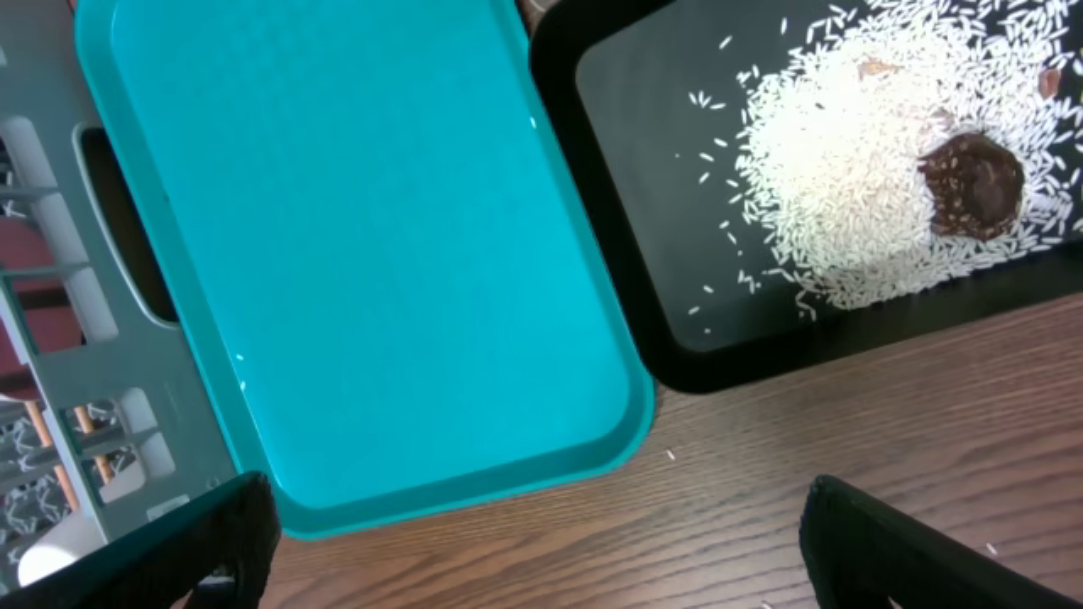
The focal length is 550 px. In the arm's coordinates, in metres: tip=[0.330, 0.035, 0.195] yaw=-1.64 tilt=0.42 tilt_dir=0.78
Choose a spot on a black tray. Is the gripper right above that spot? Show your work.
Black tray: pixel (615, 82)
Spot straight below the gripper: (663, 312)
Error right in the image ≈ -0.028 m
Error up in the image ≈ 0.115 m
Image right, in the arm's axes = (cos(yaw), sin(yaw)) = (cos(-1.64), sin(-1.64)) = (-0.069, -0.998)
Image up, in the arm's axes = (-sin(yaw), cos(yaw)) = (0.998, -0.069)
Move = error right × image right + error up × image up = -0.028 × (-0.069, -0.998) + 0.115 × (0.998, -0.069) = (0.117, 0.020) m
New position = tip + move = (0.330, 0.035) + (0.117, 0.020) = (0.447, 0.055) m
Distance to move = √(0.117² + 0.020²) = 0.119 m
Lined up (within 0.02 m)? 0.119 ≥ 0.02, so no
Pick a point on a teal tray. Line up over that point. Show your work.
Teal tray: pixel (430, 386)
Spot straight below the gripper: (663, 312)
Error right in the image ≈ -0.138 m
Error up in the image ≈ -0.056 m
Image right, in the arm's axes = (cos(yaw), sin(yaw)) = (cos(-1.64), sin(-1.64)) = (-0.069, -0.998)
Image up, in the arm's axes = (-sin(yaw), cos(yaw)) = (0.998, -0.069)
Move = error right × image right + error up × image up = -0.138 × (-0.069, -0.998) + (-0.056) × (0.998, -0.069) = (-0.046, 0.142) m
New position = tip + move = (0.330, 0.035) + (-0.046, 0.142) = (0.284, 0.177) m
Distance to move = √((-0.046)² + 0.142²) = 0.149 m
Lined up before the move (within 0.02 m)? 0.149 ≥ 0.02, so no
